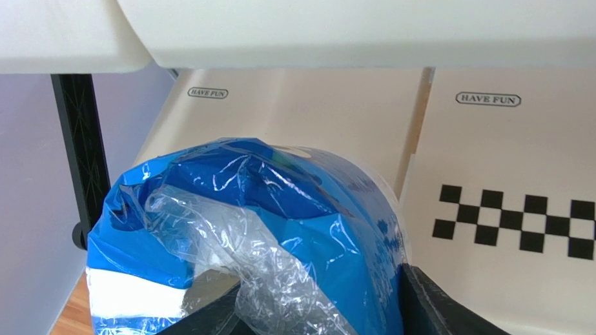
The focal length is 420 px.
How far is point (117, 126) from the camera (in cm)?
67.3
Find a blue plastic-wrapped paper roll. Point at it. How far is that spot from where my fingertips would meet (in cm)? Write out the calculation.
Where the fingertips would meet: pixel (332, 277), depth ≈ 14.9 cm
Blue plastic-wrapped paper roll: pixel (254, 210), depth ≈ 11.1 cm
Ahead = object depth − fingertip depth = 11.1 − 14.9 = -3.8 cm
Right of the fingertips ≈ -2.1 cm
Down from the fingertips ≈ -2.2 cm
Total distance = √(ahead² + right² + down²) = √((-3.8)² + (-2.1)² + (-2.2)²) = 4.9 cm
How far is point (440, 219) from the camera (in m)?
0.251
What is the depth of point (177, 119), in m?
0.359
